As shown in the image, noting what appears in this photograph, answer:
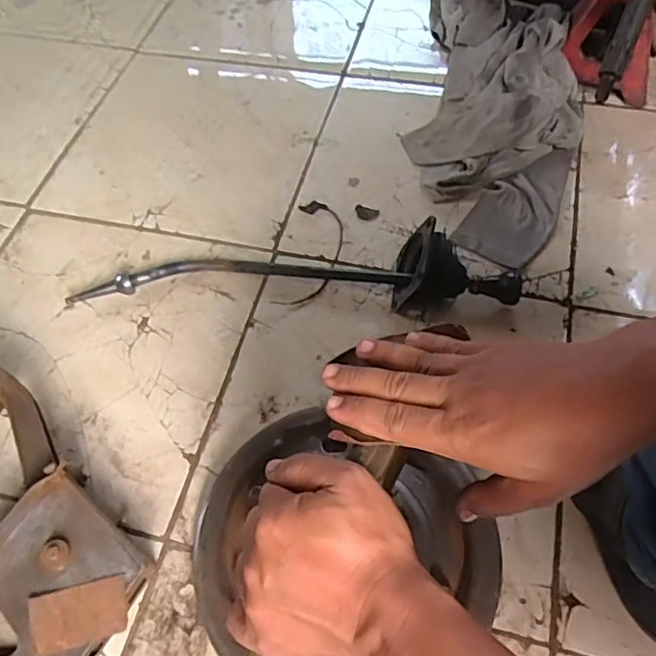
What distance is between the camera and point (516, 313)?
2.416 feet

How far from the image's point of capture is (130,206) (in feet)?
2.774

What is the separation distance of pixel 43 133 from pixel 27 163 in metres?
0.065

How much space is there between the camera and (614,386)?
26.8 cm

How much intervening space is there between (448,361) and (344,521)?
0.113 meters

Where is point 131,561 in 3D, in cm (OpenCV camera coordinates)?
(-19.0, 22.6, 56.0)

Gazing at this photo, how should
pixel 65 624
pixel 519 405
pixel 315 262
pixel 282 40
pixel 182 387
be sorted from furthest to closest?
pixel 282 40 → pixel 315 262 → pixel 182 387 → pixel 65 624 → pixel 519 405

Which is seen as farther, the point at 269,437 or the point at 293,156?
the point at 293,156

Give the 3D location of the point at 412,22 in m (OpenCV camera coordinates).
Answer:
(0.154, -0.553, 1.046)

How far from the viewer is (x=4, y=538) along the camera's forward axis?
552mm

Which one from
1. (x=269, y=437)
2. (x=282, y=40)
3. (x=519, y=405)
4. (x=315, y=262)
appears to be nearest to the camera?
(x=519, y=405)

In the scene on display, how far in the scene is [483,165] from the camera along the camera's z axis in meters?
0.842

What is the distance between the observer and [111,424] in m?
0.685

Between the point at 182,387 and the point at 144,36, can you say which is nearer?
the point at 182,387

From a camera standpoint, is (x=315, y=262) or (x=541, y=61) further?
(x=541, y=61)

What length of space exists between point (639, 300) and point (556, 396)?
0.541 metres

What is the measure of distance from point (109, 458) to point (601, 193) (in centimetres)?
74.0

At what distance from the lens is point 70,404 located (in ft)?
2.291

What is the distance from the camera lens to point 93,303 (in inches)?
30.17

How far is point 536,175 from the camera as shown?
32.72 inches

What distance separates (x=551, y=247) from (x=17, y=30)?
0.990m

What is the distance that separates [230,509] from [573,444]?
41.1 cm

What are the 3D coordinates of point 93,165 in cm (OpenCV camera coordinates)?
(-35.8, -24.8, 88.3)
